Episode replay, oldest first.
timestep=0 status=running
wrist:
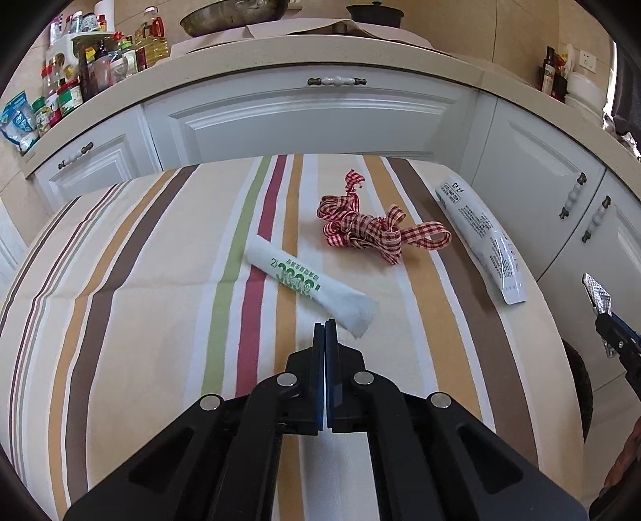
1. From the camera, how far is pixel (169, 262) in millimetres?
171 millimeters.
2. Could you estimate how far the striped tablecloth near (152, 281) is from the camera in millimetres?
158 millimeters.
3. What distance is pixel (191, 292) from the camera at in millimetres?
151 millimeters.
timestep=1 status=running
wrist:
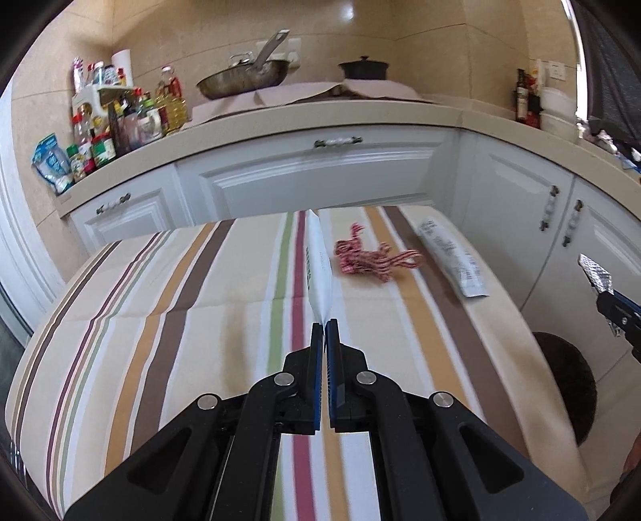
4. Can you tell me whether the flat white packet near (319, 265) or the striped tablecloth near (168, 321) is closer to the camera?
The flat white packet.
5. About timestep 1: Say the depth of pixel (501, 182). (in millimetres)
518 millimeters.
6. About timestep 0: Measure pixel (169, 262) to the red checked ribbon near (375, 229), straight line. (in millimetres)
161 millimeters.
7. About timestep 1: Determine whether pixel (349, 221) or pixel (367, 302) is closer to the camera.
Pixel (367, 302).
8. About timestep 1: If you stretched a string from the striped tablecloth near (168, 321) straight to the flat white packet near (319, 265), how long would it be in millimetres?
203 millimeters.
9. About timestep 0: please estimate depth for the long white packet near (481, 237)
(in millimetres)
163 millimeters.
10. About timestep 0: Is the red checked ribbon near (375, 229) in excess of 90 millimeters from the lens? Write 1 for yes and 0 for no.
1
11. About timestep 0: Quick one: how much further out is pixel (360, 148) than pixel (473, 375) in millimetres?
414 millimeters.
